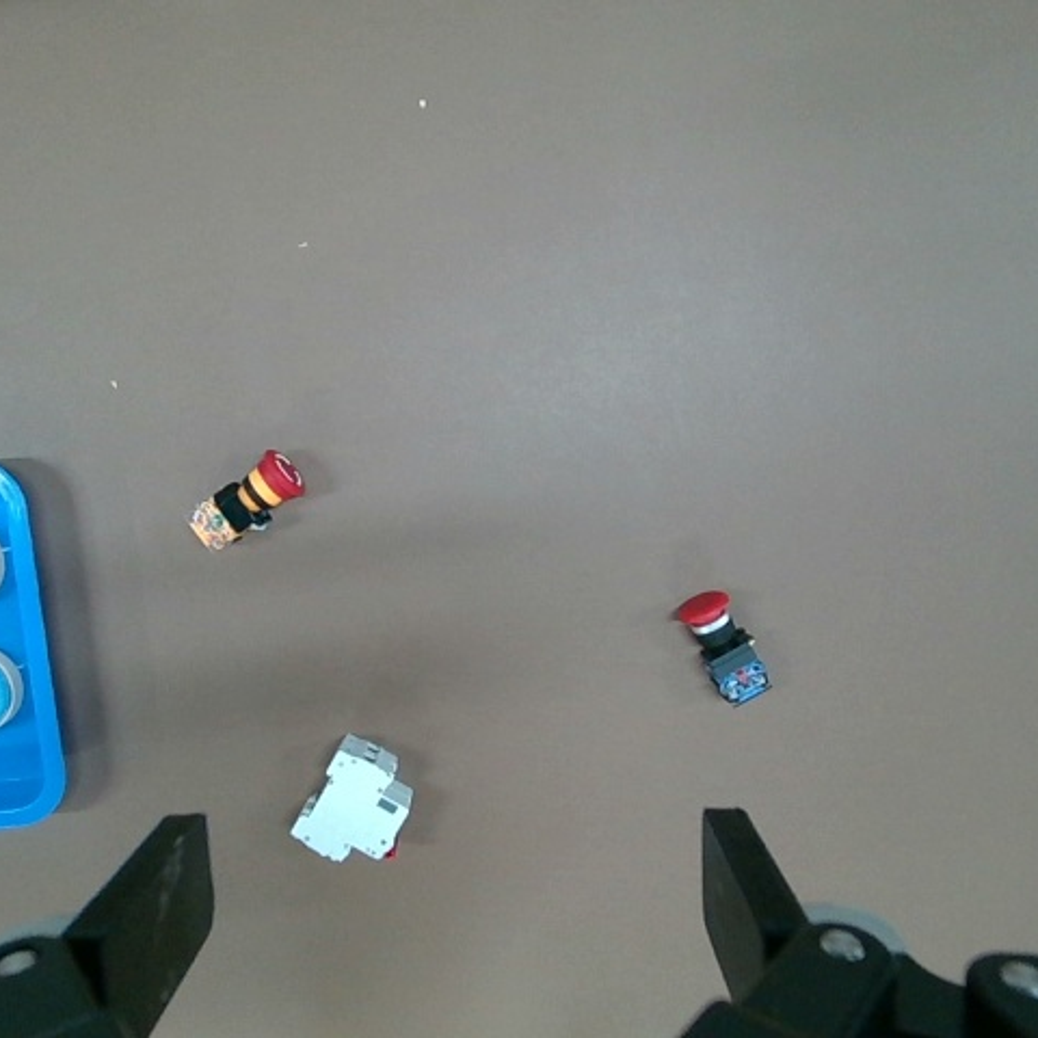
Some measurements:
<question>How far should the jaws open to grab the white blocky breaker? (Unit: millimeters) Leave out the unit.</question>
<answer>62</answer>
